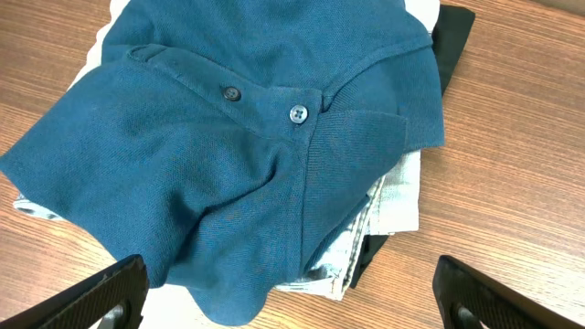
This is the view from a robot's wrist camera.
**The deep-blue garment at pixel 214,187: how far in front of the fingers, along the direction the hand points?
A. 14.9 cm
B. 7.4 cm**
B

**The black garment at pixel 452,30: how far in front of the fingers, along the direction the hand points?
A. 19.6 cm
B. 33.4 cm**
A

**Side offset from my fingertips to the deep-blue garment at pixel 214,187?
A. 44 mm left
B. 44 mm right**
A

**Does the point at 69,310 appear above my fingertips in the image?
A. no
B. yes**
A

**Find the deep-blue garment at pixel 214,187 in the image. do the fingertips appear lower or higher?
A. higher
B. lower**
B

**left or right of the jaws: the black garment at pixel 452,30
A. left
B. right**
B

